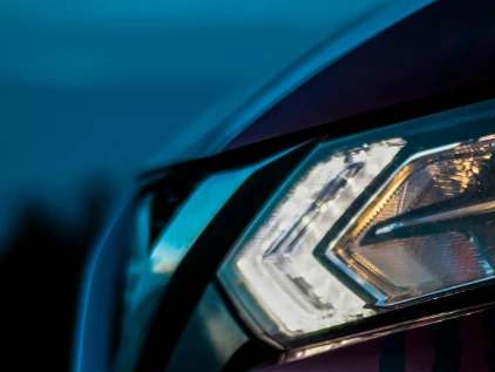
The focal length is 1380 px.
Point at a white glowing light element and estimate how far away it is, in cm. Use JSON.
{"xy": [298, 239], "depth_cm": 102.1}
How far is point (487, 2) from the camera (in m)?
1.03
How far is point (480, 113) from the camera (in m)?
0.99
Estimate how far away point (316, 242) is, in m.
1.02
